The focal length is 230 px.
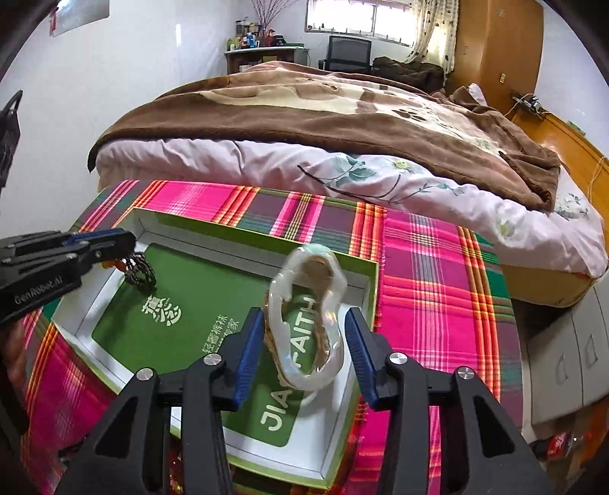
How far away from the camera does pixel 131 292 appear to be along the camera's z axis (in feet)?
0.554

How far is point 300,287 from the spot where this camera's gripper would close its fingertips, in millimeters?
53

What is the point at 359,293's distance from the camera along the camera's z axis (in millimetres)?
175

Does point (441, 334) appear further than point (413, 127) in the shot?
No

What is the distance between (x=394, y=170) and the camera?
0.397m

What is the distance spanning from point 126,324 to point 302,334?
0.148 metres

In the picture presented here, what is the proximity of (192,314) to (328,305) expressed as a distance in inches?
4.15

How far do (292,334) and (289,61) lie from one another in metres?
2.440

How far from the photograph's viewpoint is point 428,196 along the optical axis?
37.2cm

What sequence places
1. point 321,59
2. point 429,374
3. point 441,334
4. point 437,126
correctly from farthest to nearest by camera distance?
point 321,59, point 437,126, point 441,334, point 429,374

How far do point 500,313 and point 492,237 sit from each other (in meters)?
0.300

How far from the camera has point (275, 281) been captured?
0.445 feet

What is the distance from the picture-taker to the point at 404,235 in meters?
0.224

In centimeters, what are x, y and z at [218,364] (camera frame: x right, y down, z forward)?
(-3.0, 3.9, 7.3)

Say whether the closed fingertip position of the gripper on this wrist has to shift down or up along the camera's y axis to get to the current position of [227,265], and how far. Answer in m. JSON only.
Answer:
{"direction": "up", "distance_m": 0.028}

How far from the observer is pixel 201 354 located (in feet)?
0.473

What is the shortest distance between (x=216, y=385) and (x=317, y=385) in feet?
0.203

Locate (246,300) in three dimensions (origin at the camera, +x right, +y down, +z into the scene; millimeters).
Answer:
(-43, 34, 173)

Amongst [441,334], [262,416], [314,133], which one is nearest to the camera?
[262,416]

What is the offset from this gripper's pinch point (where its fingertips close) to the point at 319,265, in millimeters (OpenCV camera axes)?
(10, -30, 22)

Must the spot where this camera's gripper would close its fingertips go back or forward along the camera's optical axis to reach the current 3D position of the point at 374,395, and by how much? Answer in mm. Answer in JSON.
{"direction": "back", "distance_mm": 65}

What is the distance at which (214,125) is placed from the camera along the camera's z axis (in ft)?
1.591

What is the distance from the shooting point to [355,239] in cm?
21.8

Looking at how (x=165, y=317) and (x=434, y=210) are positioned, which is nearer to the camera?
(x=165, y=317)

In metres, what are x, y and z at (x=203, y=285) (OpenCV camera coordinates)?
(-0.082, 0.024, 0.180)

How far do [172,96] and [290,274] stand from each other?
785mm

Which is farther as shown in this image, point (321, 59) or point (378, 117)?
point (321, 59)
